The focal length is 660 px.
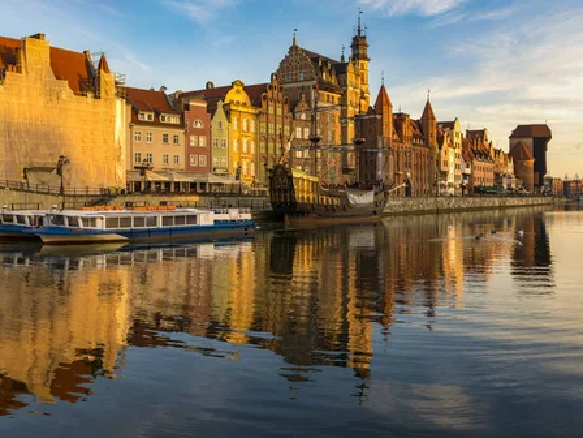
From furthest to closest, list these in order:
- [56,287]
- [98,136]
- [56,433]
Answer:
1. [98,136]
2. [56,287]
3. [56,433]

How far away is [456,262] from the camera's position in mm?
41234

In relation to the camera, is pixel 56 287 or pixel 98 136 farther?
pixel 98 136

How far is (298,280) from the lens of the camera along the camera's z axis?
32.5 m

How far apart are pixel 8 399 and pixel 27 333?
6543 millimetres

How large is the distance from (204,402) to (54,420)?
2.88 metres

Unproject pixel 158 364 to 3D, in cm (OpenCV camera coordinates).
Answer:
(-330, 360, 1664)

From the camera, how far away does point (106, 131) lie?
79853 mm

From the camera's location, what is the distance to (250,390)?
14.5 metres

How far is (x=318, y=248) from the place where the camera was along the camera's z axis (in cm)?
5149

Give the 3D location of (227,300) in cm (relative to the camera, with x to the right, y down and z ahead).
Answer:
(-254, 322, 2639)

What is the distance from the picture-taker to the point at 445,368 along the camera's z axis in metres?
16.1

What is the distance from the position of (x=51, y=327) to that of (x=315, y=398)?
35.0 ft

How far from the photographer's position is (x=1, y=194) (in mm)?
62756

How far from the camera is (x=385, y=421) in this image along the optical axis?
12.5 metres

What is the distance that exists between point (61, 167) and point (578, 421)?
70.2 m

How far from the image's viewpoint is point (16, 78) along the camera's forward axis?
2798 inches

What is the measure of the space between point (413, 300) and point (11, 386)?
1602 cm

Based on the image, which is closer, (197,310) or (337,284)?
(197,310)

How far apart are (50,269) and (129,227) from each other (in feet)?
62.7

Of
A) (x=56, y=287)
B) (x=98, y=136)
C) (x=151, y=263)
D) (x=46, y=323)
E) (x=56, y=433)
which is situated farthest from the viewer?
(x=98, y=136)

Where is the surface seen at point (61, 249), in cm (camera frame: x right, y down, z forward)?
(-1641, 219, 4825)
